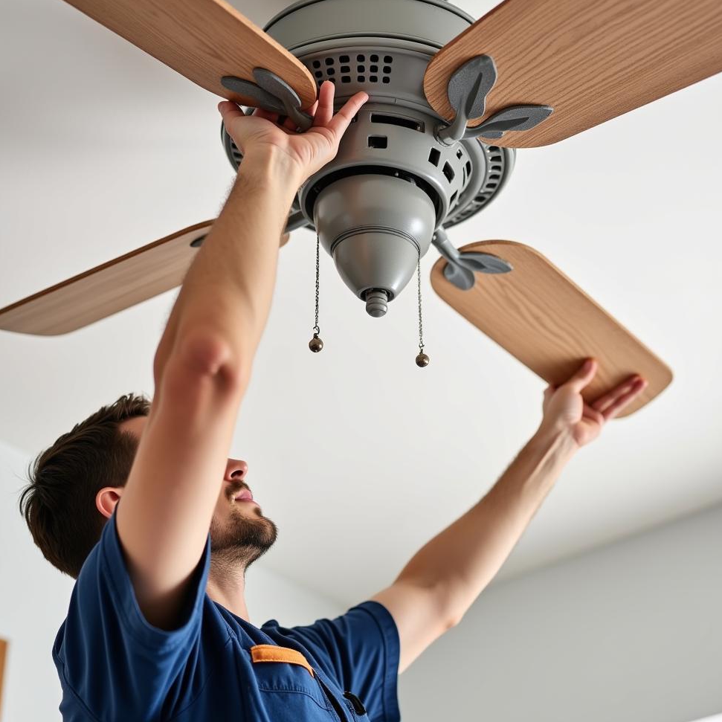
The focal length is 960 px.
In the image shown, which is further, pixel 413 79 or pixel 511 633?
pixel 511 633

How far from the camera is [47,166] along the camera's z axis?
1.45 metres

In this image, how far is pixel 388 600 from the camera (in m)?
1.46

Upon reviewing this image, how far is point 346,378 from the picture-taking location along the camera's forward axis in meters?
2.02

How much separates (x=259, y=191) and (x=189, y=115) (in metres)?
0.57

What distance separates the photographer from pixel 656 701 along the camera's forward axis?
8.16 feet

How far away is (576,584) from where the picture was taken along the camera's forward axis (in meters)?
2.83

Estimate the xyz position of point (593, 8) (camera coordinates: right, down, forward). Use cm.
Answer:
(21, -31, 84)

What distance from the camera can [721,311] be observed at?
1.90 meters

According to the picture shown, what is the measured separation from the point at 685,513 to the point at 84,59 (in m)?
2.10

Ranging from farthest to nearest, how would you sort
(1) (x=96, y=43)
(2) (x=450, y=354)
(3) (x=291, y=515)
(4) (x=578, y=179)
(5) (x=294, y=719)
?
(3) (x=291, y=515)
(2) (x=450, y=354)
(4) (x=578, y=179)
(1) (x=96, y=43)
(5) (x=294, y=719)

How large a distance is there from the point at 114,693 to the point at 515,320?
0.76m

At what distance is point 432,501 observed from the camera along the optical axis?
8.29ft

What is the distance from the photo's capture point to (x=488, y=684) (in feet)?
9.27

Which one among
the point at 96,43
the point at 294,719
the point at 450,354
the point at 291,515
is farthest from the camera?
the point at 291,515

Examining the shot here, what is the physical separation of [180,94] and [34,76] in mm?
196

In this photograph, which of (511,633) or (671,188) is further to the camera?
(511,633)

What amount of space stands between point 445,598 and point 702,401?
3.30 feet

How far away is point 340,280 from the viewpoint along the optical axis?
172 cm

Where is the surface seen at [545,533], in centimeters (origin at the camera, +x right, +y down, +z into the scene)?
(53, 49, 274)

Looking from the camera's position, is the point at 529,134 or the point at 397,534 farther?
the point at 397,534

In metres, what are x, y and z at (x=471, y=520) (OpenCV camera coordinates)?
(0.17, 0.25, 1.50)

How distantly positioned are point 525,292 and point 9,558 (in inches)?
51.4
